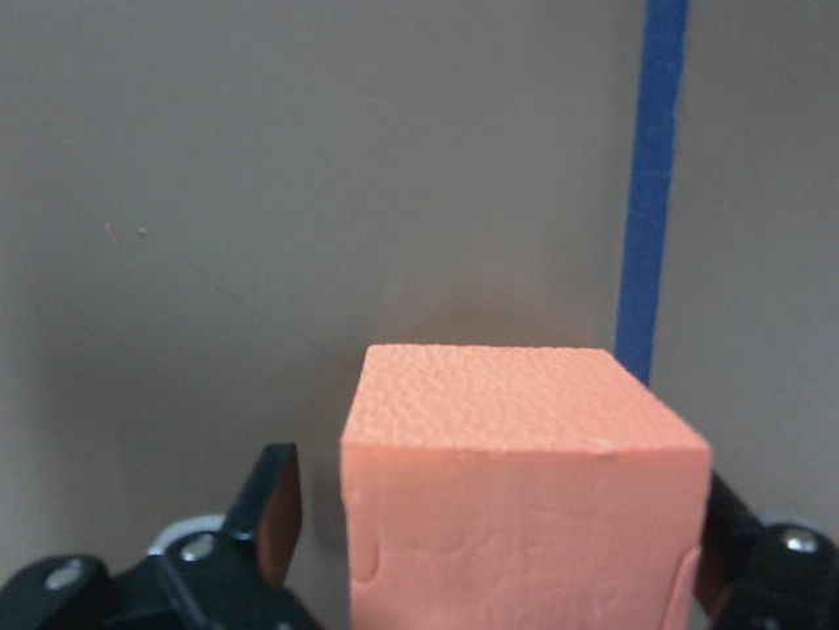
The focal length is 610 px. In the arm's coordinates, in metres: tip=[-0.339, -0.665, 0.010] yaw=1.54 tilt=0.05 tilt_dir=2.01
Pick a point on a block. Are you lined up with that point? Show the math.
Block: pixel (525, 486)
Going straight down, the gripper lands at: (474, 462)
Offset right in the picture ≈ 0.002 m
Offset up in the picture ≈ 0.022 m (as if seen from straight overhead; perspective puts the point's pixel below the landing spot)
Picture right, in the arm's axes = (cos(yaw), sin(yaw)) = (cos(1.54), sin(1.54)) = (0.031, 1.000)
Picture up, in the arm's axes = (-sin(yaw), cos(yaw)) = (-1.000, 0.031)
Move = offset right × picture right + offset up × picture up = 0.002 × (0.031, 1.000) + 0.022 × (-1.000, 0.031) = (-0.022, 0.003) m
Goal = tip + move = (-0.339, -0.665) + (-0.022, 0.003) = (-0.361, -0.662) m
Distance to move = √((-0.022)² + 0.003²) = 0.022 m
Lined up (within 0.02 m)? 0.022 ≥ 0.02, so no
